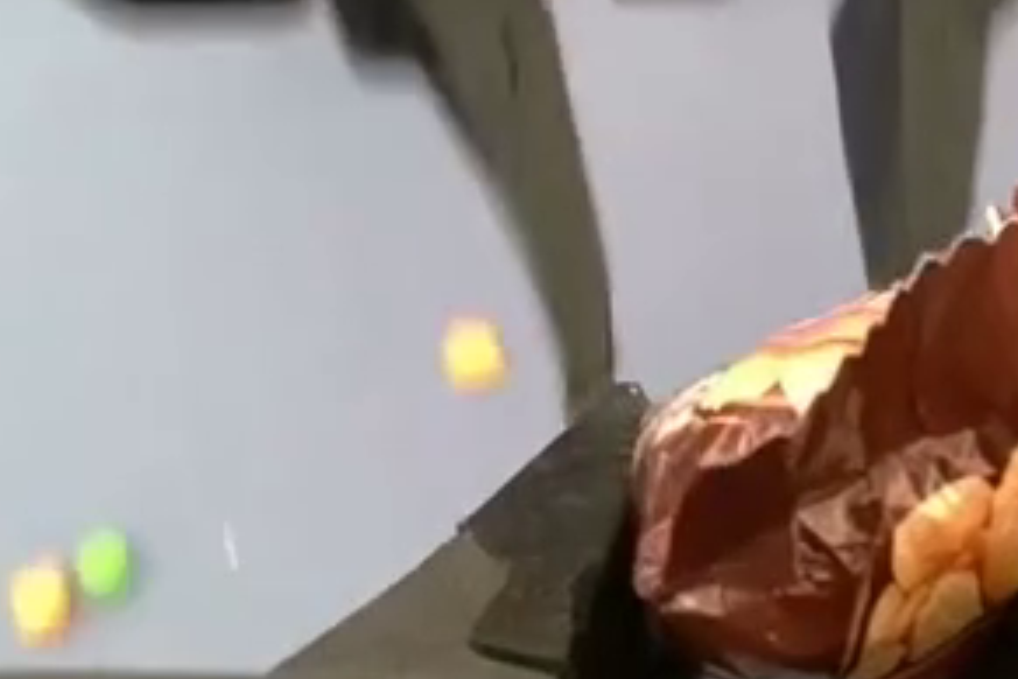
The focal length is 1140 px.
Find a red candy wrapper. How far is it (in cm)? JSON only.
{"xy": [858, 460], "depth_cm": 7.2}
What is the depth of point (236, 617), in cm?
29.9
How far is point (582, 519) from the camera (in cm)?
7.7
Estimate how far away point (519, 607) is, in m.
0.065
